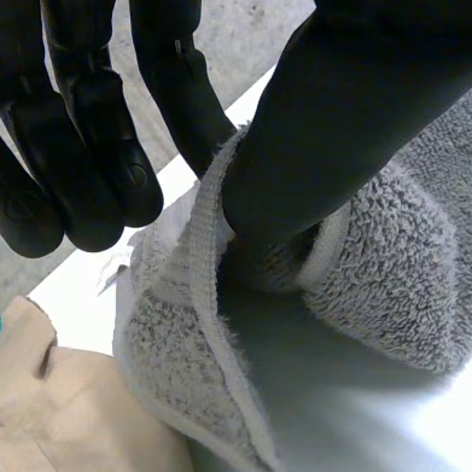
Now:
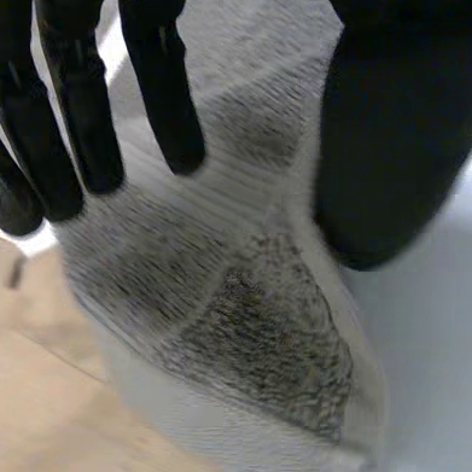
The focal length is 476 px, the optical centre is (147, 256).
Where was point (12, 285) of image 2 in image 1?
[38, 373]
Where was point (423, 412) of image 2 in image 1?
out of view
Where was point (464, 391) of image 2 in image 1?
out of view
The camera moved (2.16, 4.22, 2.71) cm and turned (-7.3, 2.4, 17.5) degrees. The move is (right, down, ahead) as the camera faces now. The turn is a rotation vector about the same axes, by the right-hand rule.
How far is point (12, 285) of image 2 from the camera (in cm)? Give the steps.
Match in image 1: (38, 373)
Lens distortion: small
Without the rotation = (38, 373) rotated by (7.3, -2.4, -17.5) degrees = (51, 342)
Shift in y = 342 - 285 = 57 px
Pixels from centre = 342 - 256 = 86 px
Depth = (focal length * move down - pixels from centre * move ahead) / shift = (476 * 4.22 - 86 * 2.71) / 57 = (2008.72 - 233.06) / 57 = 1775.66 / 57 = 31.2 cm
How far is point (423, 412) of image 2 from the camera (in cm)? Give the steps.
Match in image 1: out of view, so can't triangulate
Depth: about 13.5 cm
